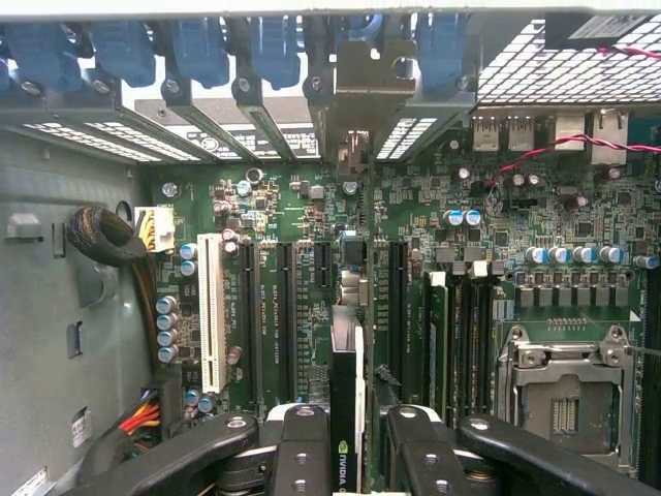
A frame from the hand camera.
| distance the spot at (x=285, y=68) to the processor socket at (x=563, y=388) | 225 mm |
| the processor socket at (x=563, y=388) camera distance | 227 mm |
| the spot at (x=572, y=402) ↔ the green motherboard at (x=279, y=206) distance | 199 mm |
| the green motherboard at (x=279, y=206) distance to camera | 225 mm |
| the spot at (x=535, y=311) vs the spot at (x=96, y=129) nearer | the spot at (x=96, y=129) |
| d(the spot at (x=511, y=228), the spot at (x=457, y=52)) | 145 mm |
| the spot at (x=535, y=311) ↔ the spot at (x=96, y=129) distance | 227 mm |
